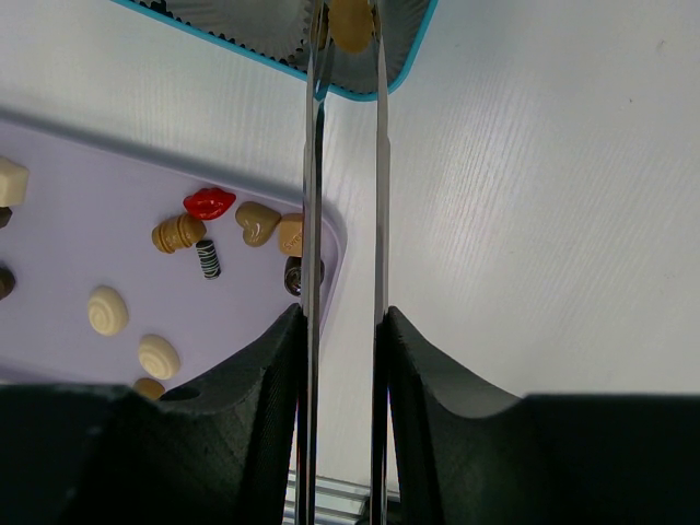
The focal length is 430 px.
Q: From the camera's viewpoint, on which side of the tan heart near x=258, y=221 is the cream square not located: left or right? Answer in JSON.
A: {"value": "right"}
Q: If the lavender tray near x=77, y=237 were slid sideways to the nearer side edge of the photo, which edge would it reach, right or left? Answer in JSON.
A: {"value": "left"}
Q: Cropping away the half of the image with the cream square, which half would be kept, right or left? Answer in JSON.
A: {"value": "right"}
